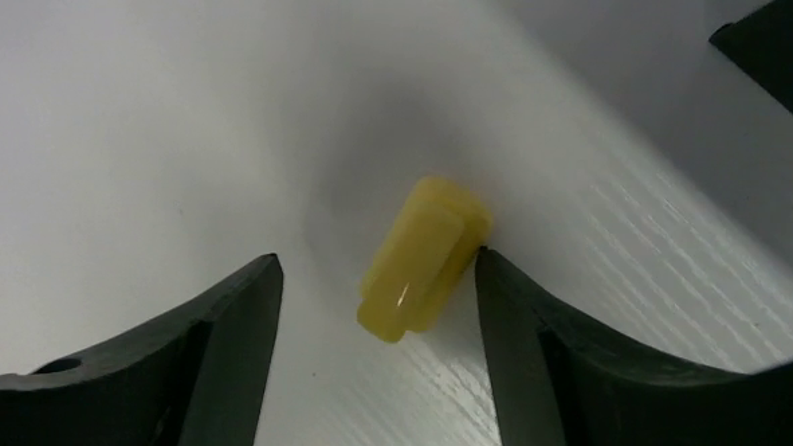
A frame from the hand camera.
Lining my fingers up with the yellow-capped pen takes a sideways move of 17 mm right.
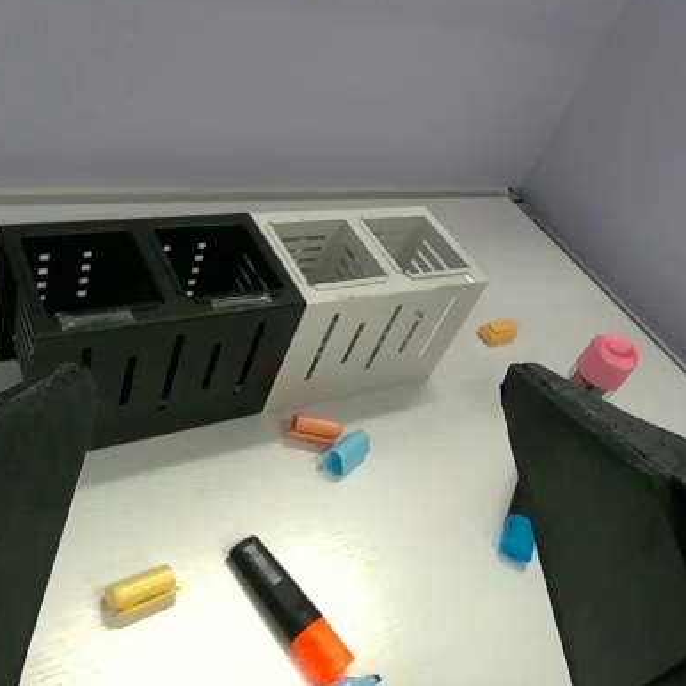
Lining my fingers up with the yellow marker at pixel (134,592) takes a sideways move of 107 mm left.
